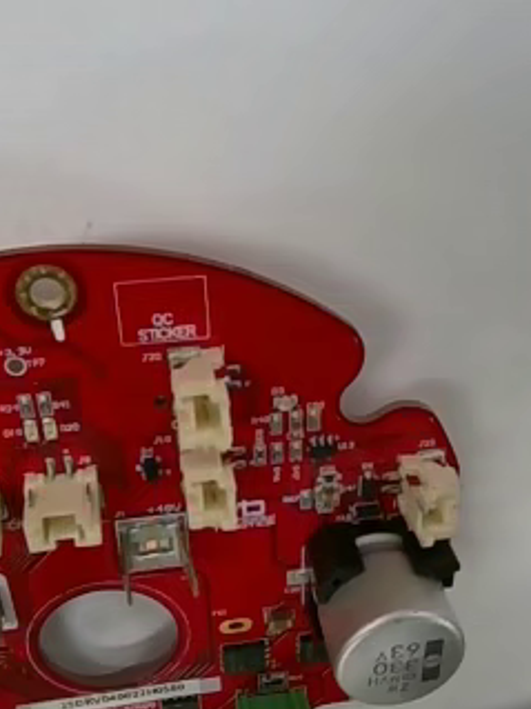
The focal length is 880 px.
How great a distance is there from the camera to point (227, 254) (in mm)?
105

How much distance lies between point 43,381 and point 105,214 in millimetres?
22

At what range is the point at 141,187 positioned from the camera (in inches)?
3.98

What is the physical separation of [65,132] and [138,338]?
0.083 ft

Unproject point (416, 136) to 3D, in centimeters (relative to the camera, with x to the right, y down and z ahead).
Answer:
(1.8, -2.5, 10.4)

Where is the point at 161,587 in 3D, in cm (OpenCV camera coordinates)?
(-1.3, 2.9, 10.8)

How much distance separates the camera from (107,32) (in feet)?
0.314

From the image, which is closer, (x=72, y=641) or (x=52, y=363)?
(x=52, y=363)

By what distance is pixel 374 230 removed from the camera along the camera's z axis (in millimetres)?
107

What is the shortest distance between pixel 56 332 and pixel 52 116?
25 mm

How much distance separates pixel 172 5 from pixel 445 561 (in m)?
0.069

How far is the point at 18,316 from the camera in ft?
0.290

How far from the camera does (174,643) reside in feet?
0.383

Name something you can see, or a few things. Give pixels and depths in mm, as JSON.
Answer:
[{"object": "circuit board", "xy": [96, 516], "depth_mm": 94}]

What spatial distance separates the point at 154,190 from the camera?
0.101m

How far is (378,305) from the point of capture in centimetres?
11.0
